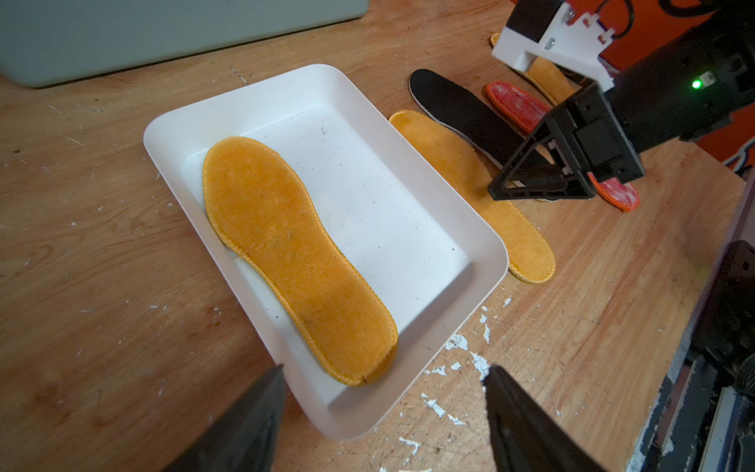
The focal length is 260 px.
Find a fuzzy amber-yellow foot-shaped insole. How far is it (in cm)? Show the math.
Position in the image: (263, 217)
Edge pixels: (216, 144), (374, 380)
Size in pixels = sqrt((374 - 216)^2 + (380 - 144)^2) = 284 px
Actual size ≈ 23.7 cm
Distance = focal length * actual size / size in pixels = 260 * 23.7 / 284 = 21.7 cm
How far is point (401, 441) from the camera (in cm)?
18.3
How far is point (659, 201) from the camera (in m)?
0.35
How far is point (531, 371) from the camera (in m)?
0.22
